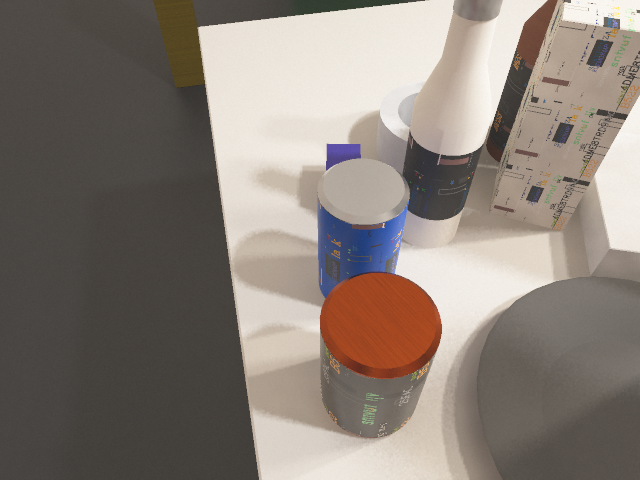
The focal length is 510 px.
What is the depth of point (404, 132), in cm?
51.1
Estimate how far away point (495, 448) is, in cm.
34.2
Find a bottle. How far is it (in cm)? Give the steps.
Position in the image: (450, 126)
Opposite edges: (412, 115), (487, 128)
Span in the image = sqrt((487 - 412)^2 + (128 - 115)^2) = 76 px
Physical span: about 5.6 cm
Depth = focal length * physical span / span in the image = 510 * 5.6 / 76 = 37.6 cm
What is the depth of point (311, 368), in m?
0.40
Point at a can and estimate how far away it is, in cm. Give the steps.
Position in the image: (376, 351)
Opposite edges: (320, 354), (435, 354)
Span in the image = 435 - 320 = 115 px
Physical span: about 6.9 cm
Depth = focal length * physical span / span in the image = 510 * 6.9 / 115 = 30.6 cm
